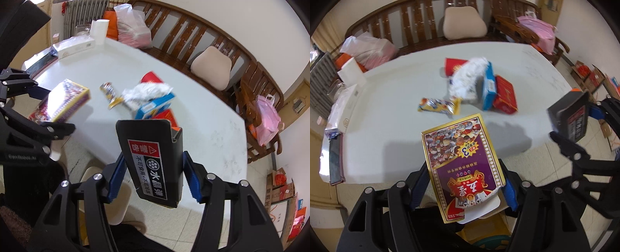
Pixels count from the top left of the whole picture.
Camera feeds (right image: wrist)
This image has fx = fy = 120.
Q: what is distance of the gold-bordered purple card box @ 463,162 to the camera
I need it in centimeters.
A: 9.2 cm.
Q: Estimate the true distance between the gold-bordered purple card box @ 463,162 and the point at 425,181. I need it in centimeters.
A: That's roughly 3.7 cm.
Q: What's the difference between how far the point at 435,110 is and how far the point at 463,214 is from the camera (centimeters)?
A: Looks like 16.8 cm.
Q: Guess how far the point at 385,194 is from the lens. I need it in centimeters.
A: Depth: 6.5 cm.
Q: how far away is the point at 505,119 from the camera in this shot
I need it in centimeters.
A: About 25.0 cm from the camera.
Q: Along the viewing direction, how far away is the point at 480,89 (centimeters)?
A: 28.3 cm.
Q: what is distance of the point at 543,66 to the camera
I need it in centimeters.
A: Close to 35.7 cm.
Q: What's the camera depth reading for the point at 425,181 (centimeters)?
A: Somewhere near 9.2 cm.
